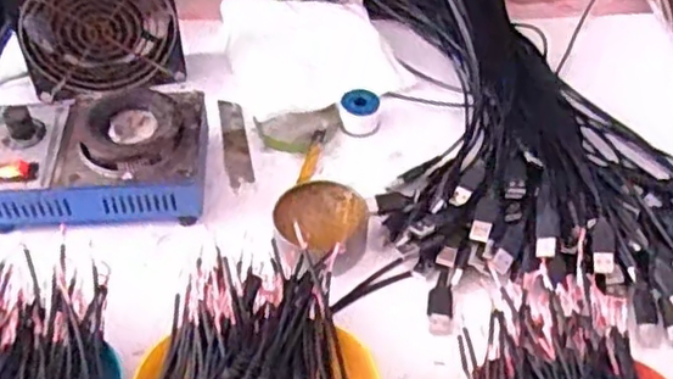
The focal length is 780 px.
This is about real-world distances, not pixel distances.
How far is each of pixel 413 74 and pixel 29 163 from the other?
1.002ft

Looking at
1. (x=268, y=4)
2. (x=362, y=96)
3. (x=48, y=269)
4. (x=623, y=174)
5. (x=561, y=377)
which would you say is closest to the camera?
(x=561, y=377)

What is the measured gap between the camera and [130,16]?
608mm

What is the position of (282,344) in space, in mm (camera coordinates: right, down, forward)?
(-29, 85, 429)

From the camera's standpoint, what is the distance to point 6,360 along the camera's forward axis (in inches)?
16.85

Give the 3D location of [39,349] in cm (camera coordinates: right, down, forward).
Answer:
(-16.3, 8.8, 43.4)

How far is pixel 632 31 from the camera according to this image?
27.42 inches

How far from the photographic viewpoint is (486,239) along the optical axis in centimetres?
49.4

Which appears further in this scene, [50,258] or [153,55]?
[153,55]

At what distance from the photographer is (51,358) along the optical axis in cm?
43.0

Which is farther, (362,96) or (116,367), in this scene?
(362,96)

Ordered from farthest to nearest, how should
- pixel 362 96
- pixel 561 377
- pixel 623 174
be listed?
pixel 362 96 > pixel 623 174 > pixel 561 377

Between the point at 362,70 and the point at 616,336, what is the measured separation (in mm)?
321

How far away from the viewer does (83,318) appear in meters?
0.444

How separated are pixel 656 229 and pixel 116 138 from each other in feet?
1.204

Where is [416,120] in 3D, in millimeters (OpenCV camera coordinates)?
(65, -56, 626)

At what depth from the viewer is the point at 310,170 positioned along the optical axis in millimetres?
583

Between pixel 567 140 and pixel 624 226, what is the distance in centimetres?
8.1

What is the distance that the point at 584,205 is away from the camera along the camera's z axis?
0.508m

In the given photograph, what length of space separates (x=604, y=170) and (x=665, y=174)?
0.163 ft

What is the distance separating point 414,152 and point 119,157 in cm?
21.9

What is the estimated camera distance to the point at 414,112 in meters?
0.630

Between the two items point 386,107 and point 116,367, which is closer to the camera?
point 116,367
